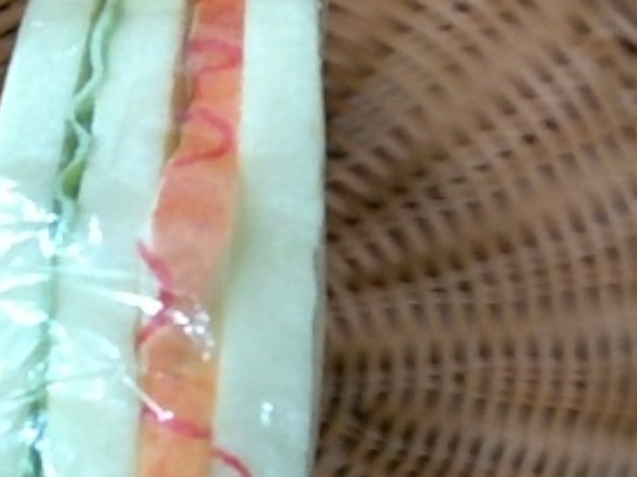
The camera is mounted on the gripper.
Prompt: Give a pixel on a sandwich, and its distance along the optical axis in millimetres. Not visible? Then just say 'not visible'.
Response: (158, 325), 108 millimetres

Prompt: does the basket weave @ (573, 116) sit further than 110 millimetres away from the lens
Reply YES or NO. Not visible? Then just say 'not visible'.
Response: YES

